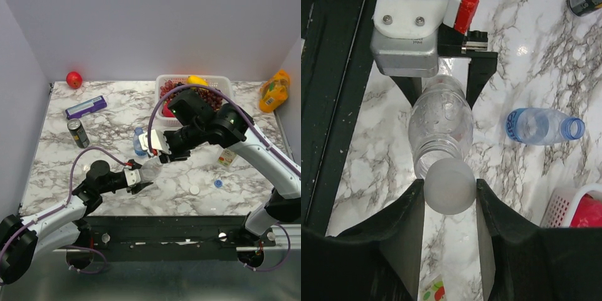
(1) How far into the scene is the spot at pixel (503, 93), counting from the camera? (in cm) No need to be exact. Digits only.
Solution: 46
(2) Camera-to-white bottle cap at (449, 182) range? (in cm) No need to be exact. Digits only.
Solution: 14
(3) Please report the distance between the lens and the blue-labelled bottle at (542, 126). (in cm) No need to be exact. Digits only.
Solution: 36
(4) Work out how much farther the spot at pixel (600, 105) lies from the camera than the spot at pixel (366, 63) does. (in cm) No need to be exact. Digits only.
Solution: 11
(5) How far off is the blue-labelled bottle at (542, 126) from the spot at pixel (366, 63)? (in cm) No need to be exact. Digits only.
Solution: 30
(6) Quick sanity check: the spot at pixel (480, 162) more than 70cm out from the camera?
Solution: No.
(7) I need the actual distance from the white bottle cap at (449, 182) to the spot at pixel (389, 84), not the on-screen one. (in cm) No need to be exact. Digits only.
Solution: 32
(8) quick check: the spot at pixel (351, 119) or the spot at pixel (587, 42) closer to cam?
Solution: spot at pixel (351, 119)
